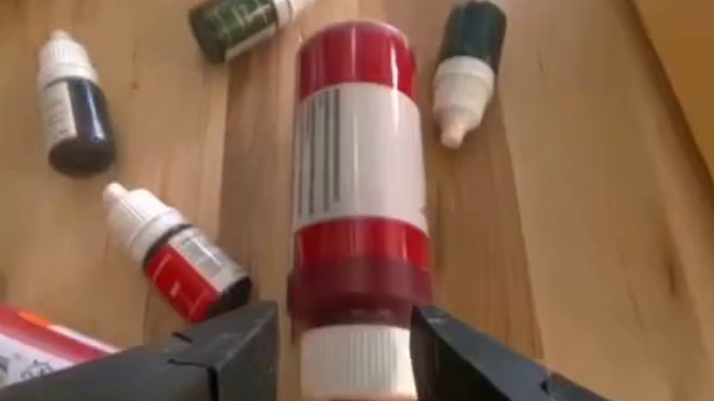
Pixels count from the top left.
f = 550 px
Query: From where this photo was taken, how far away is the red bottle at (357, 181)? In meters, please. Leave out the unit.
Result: 0.127
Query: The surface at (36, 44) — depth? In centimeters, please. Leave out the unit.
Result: 18.0
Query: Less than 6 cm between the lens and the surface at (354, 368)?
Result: No
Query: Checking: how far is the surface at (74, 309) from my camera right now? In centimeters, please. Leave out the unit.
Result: 14.1
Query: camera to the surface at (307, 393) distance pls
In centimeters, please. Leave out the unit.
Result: 11.7
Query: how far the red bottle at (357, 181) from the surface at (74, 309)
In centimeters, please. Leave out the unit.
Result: 8.6
